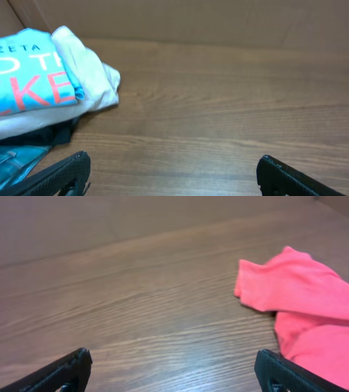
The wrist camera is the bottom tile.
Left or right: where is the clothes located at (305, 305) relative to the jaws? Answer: right
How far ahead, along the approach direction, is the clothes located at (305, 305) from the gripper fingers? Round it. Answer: 0.18 metres
